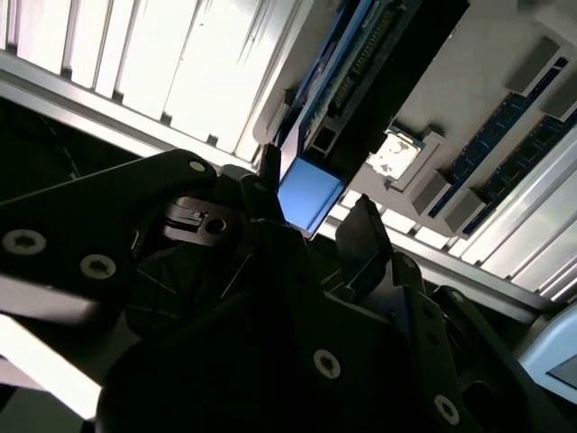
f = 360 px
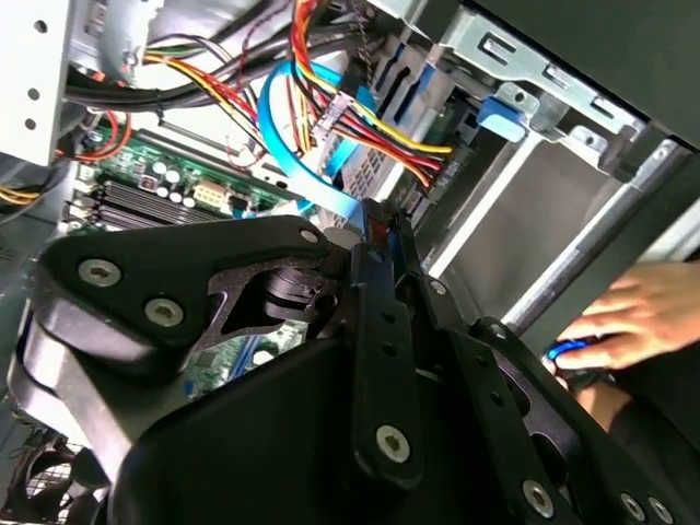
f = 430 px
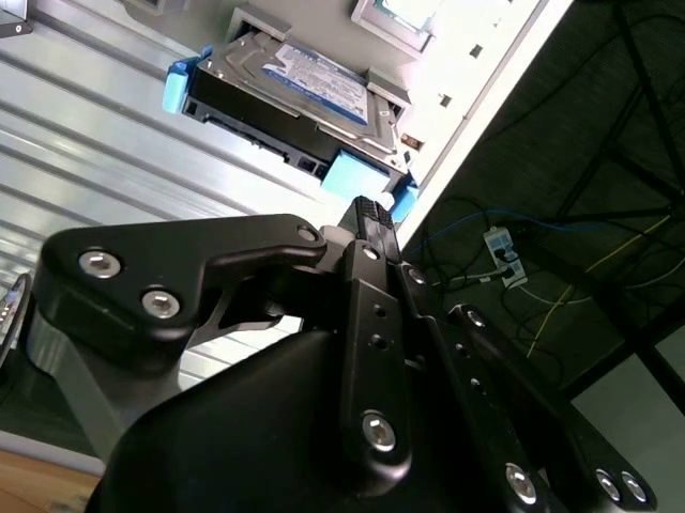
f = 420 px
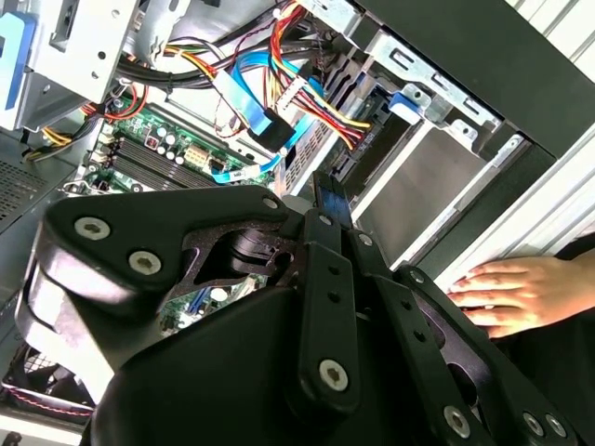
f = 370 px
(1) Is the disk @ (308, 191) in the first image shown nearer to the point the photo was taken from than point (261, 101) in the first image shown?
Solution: yes
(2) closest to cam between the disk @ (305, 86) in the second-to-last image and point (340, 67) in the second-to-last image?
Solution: The disk @ (305, 86) in the second-to-last image.
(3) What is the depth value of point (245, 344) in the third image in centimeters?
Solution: The depth is 47.7 cm.
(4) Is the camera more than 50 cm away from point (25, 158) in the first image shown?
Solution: yes
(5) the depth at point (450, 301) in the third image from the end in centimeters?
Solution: Its depth is about 12.6 cm.
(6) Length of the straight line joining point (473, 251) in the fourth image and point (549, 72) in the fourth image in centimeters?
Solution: That's roughly 31.0 cm.
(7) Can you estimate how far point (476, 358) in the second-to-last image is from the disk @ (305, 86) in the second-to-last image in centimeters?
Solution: approx 17.3 cm
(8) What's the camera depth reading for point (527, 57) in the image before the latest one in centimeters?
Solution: Depth: 30.7 cm.
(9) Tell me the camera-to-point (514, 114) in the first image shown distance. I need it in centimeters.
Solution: Around 24.9 cm.
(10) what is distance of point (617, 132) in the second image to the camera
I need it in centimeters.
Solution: Estimated at 15.8 cm.
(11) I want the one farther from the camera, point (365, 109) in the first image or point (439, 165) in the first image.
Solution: That's point (439, 165) in the first image.
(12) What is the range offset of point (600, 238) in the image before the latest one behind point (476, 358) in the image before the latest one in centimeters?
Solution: That's about 123.1 cm.
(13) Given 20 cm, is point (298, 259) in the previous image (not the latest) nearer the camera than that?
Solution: yes
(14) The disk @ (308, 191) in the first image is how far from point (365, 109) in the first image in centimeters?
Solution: 3.6 cm or so.
